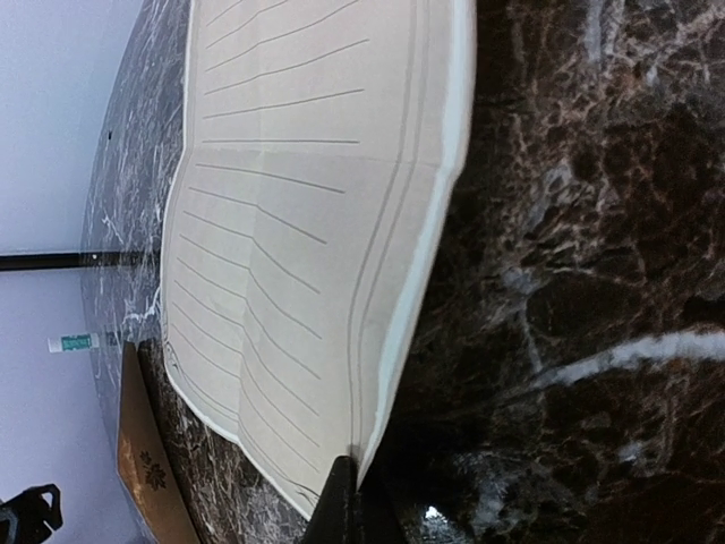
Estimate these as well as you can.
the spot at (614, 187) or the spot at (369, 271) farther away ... the spot at (369, 271)
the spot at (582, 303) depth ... 6.1 cm
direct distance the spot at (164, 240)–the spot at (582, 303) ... 20.8 cm
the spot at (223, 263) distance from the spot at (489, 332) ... 11.4 cm
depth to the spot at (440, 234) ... 8.2 cm
